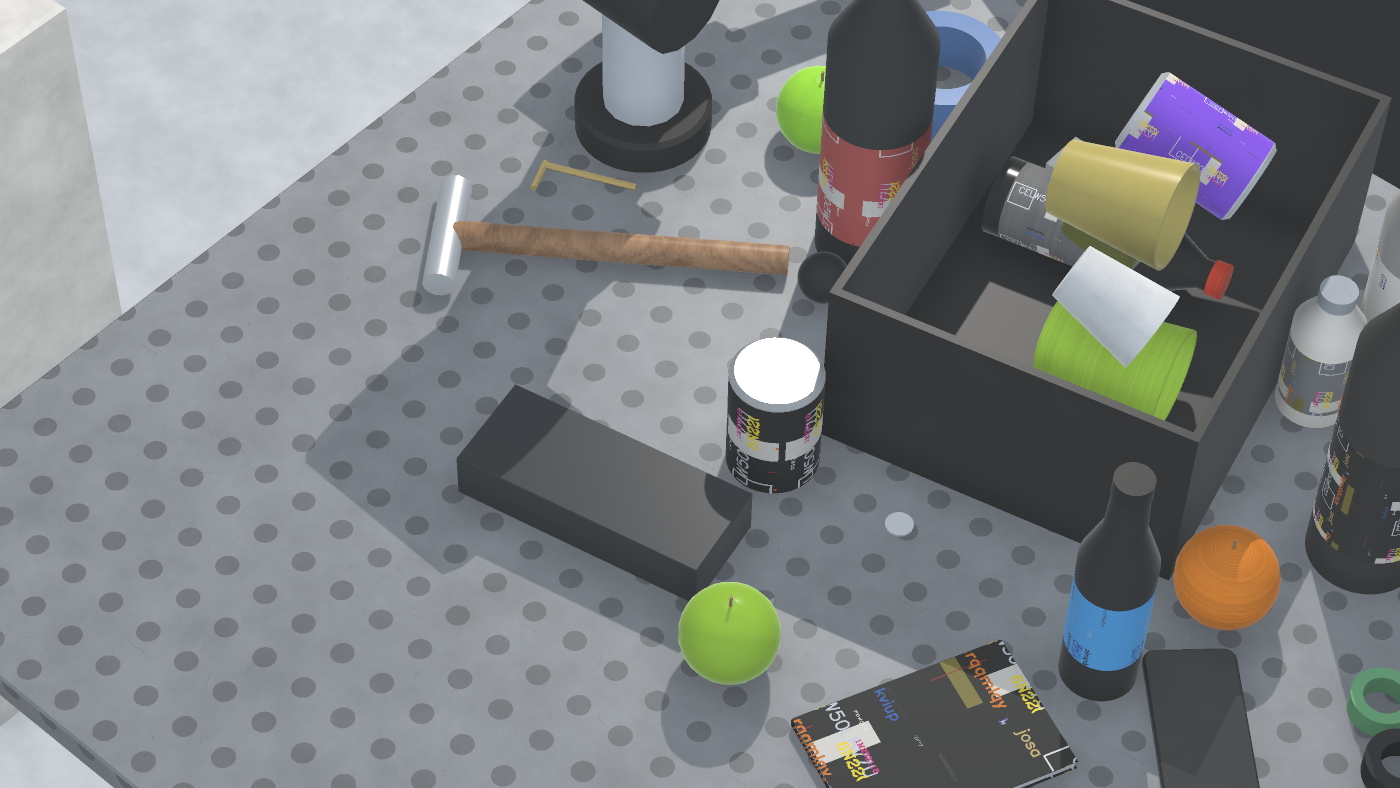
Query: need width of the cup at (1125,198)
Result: 0.07 m
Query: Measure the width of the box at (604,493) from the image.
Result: 0.10 m
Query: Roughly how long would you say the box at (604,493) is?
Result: 0.22 m
